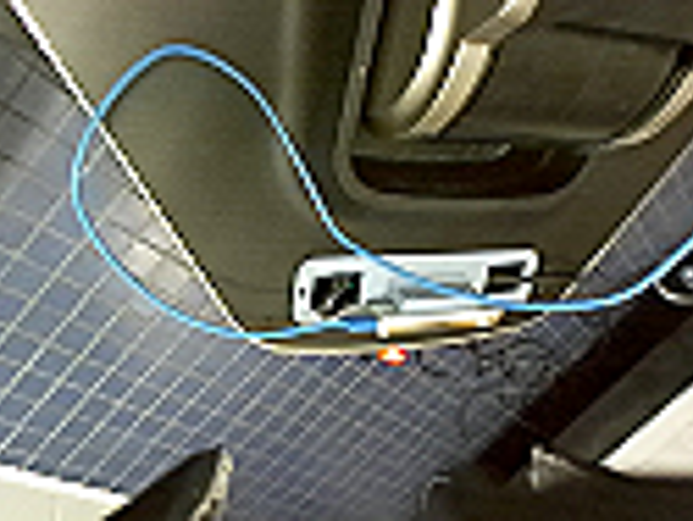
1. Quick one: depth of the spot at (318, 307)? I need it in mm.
372
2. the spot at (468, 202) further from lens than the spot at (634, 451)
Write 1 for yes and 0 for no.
0
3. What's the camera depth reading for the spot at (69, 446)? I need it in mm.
726
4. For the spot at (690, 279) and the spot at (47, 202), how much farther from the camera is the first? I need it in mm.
543
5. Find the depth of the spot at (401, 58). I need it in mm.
266
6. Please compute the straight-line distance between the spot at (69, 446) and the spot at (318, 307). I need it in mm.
601
